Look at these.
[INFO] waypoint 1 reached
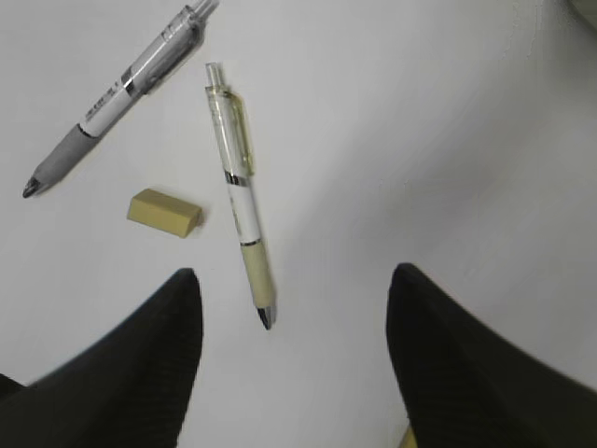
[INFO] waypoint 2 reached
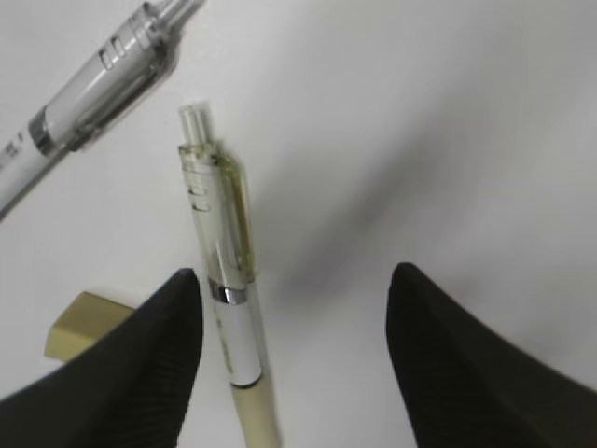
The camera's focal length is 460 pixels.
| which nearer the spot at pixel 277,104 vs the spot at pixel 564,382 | spot at pixel 564,382 |
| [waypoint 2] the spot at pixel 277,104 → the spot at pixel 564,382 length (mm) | 95 |
